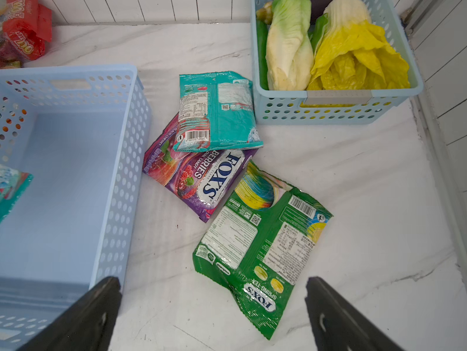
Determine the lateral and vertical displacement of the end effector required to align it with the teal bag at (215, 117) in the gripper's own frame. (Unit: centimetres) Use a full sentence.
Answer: The sideways and vertical offset from the gripper's axis to the teal bag at (215, 117) is 0.2 centimetres right and 2.6 centimetres up.
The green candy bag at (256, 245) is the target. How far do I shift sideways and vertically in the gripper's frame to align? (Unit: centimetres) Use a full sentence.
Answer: To center the green candy bag at (256, 245) on the tool axis, the gripper moves 5.7 centimetres right and 10.7 centimetres down.
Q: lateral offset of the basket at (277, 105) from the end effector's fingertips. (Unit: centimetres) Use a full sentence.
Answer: The side-to-side move that centers the gripper on the basket at (277, 105) is 9.5 centimetres right.
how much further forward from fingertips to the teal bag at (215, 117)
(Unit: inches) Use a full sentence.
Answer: Moving straight along its axis, the tool tip reaches the level of the teal bag at (215, 117) after 9.9 inches.
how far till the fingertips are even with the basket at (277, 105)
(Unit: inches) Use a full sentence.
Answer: The axial distance from the jaws to the basket at (277, 105) is 9.5 inches.
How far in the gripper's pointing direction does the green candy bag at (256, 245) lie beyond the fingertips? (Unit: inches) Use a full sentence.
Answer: Only counting the approach direction, the green candy bag at (256, 245) is forward of the fingertip plane by 5.2 inches.
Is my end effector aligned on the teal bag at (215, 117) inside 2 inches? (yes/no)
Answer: yes
